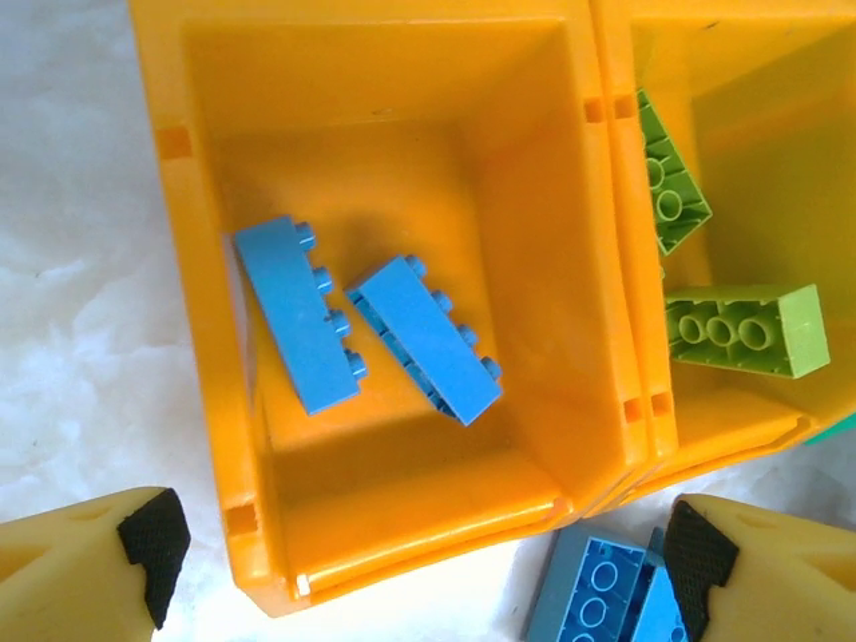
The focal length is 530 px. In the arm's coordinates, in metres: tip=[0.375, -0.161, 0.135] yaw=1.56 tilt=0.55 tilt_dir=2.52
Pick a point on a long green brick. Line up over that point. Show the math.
Long green brick: at (753, 328)
Spot straight below the gripper: (321, 410)
Error right in the picture ≈ 0.162 m
Error up in the picture ≈ 0.034 m
Picture right, in the arm's axes = (cos(yaw), sin(yaw)) = (cos(1.56), sin(1.56)) = (0.011, 1.000)
Picture up, in the arm's axes = (-sin(yaw), cos(yaw)) = (-1.000, 0.011)
Move = error right × picture right + error up × picture up = 0.162 × (0.011, 1.000) + 0.034 × (-1.000, 0.011) = (-0.032, 0.162) m
Target = tip + move = (0.375, -0.161) + (-0.032, 0.162) = (0.343, 0.001) m
Length of the move = √((-0.032)² + 0.162²) = 0.165 m
Lined up to begin with (within 0.02 m)? 0.165 ≥ 0.02, so no
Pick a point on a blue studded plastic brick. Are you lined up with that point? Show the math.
Blue studded plastic brick: at (308, 331)
Spot straight below the gripper: (321, 410)
Error right in the picture ≈ -0.009 m
Error up in the picture ≈ 0.032 m
Picture right, in the arm's axes = (cos(yaw), sin(yaw)) = (cos(1.56), sin(1.56)) = (0.011, 1.000)
Picture up, in the arm's axes = (-sin(yaw), cos(yaw)) = (-1.000, 0.011)
Move = error right × picture right + error up × picture up = -0.009 × (0.011, 1.000) + 0.032 × (-1.000, 0.011) = (-0.032, -0.009) m
Target = tip + move = (0.375, -0.161) + (-0.032, -0.009) = (0.343, -0.170) m
Length of the move = √((-0.032)² + (-0.009)²) = 0.033 m
Lined up (within 0.02 m)? 0.033 ≥ 0.02, so no
